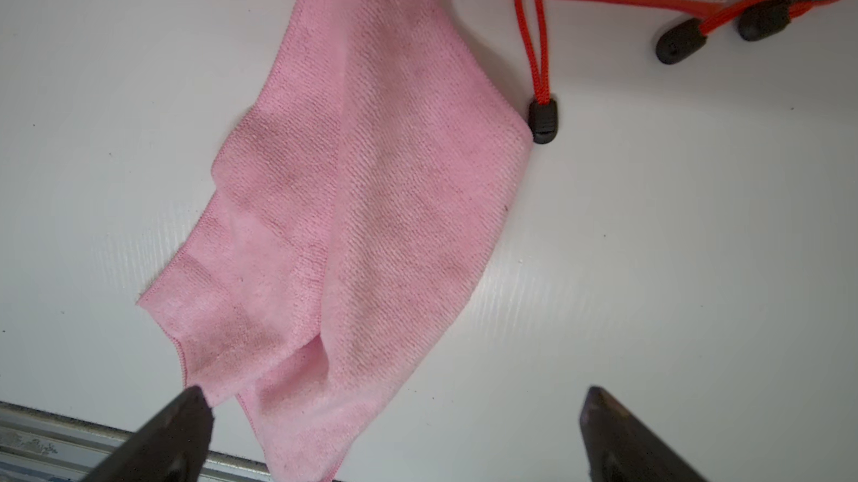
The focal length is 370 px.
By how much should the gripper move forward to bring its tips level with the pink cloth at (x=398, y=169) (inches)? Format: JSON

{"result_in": 4.8}

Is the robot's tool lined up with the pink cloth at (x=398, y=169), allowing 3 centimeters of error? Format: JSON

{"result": true}

